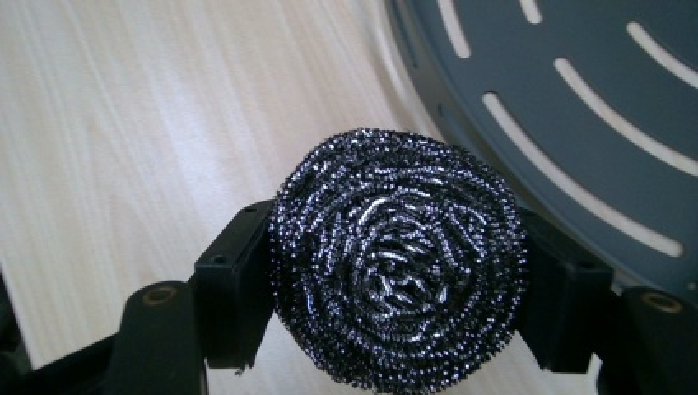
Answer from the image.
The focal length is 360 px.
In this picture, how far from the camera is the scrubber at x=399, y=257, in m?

That's 0.062 m.

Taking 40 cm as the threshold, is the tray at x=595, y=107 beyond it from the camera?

No

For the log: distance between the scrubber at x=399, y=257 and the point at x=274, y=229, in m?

Around 0.025 m, point to point.

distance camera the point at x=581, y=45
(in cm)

17.9 cm or so.

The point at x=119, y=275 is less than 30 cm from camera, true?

Yes

